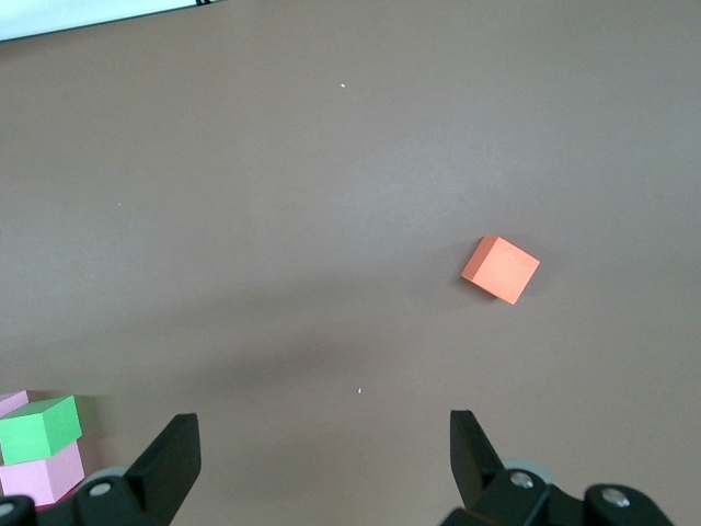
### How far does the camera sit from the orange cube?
Approx. 50.3 centimeters

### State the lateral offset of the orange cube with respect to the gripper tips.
Right 18.9 centimeters

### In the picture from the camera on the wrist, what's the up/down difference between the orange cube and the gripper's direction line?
Up 1.6 centimeters

